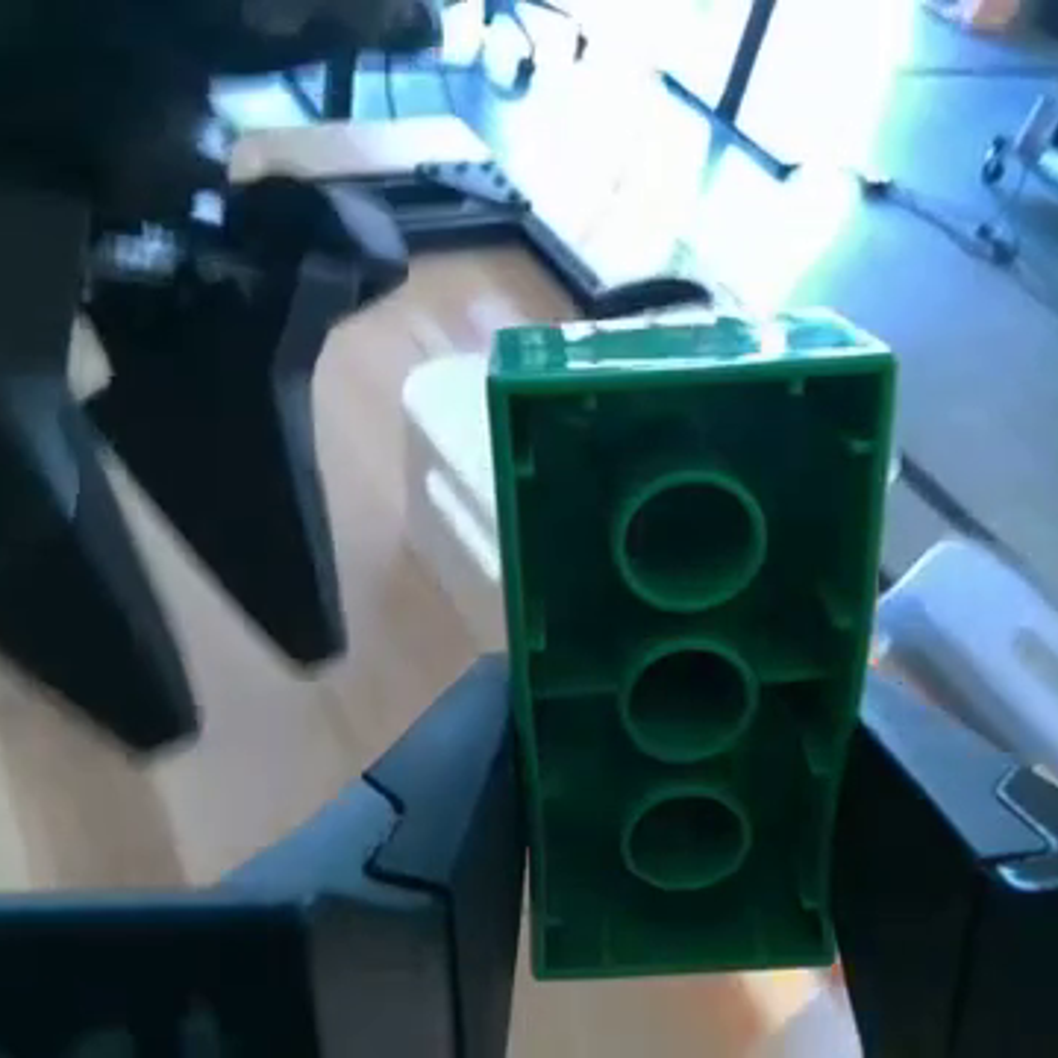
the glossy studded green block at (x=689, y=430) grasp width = 31 millimetres
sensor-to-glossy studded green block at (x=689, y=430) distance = 82 millimetres
